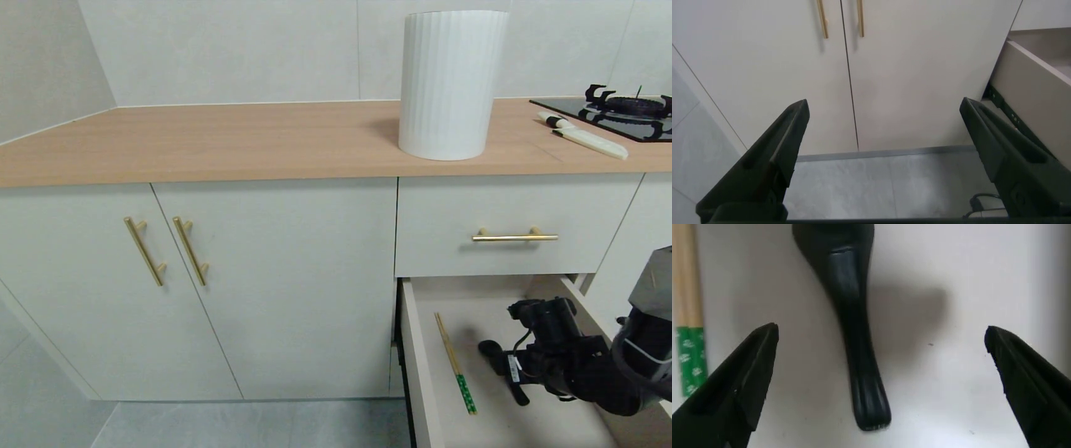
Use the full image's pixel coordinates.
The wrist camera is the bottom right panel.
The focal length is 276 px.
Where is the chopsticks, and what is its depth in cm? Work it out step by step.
Location: (684, 298)
Edges: (672, 293), (700, 291)
Size in the image = sqrt((700 - 672)**2 + (293 - 291)**2) = 28 px
Real size ~ 1.7 cm
Depth = focal length * real size / size in the image = 276 * 1.7 / 28 = 16.8 cm
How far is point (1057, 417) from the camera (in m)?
0.079
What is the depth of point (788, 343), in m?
0.179
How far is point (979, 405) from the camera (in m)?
0.186
